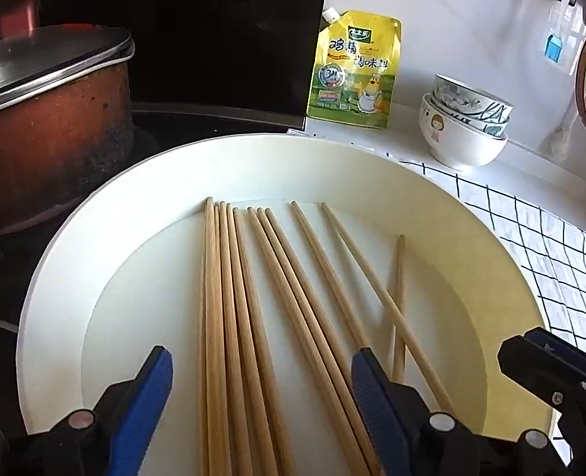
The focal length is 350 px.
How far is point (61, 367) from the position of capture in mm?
133

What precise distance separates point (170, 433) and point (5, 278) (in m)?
0.153

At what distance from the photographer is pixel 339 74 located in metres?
0.449

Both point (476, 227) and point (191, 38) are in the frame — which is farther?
point (191, 38)

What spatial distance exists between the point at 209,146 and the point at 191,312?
11.6 cm

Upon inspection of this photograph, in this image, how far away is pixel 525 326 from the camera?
176 millimetres

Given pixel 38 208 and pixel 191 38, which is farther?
pixel 191 38

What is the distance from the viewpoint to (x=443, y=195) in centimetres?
23.9

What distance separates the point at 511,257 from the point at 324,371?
0.472 feet

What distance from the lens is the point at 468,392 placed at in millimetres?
186

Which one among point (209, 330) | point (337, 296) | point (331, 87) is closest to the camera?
point (209, 330)

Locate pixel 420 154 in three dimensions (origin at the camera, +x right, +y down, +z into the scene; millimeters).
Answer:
(183, -121, 462)

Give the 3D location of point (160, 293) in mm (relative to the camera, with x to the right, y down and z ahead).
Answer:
(-83, 34, 203)

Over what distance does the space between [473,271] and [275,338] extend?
0.151 metres

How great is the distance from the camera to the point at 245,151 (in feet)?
0.822

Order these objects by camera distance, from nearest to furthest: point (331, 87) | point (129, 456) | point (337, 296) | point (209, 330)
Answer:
point (129, 456) → point (209, 330) → point (337, 296) → point (331, 87)

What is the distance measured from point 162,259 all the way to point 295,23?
326 mm

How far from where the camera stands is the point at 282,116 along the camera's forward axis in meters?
0.452

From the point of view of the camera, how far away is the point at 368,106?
18.58 inches

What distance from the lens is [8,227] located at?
0.535 ft

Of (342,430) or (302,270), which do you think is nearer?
(342,430)

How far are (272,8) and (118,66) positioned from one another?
25.6cm

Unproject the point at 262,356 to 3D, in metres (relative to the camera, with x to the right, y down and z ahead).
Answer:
(-0.016, 0.065, 0.181)
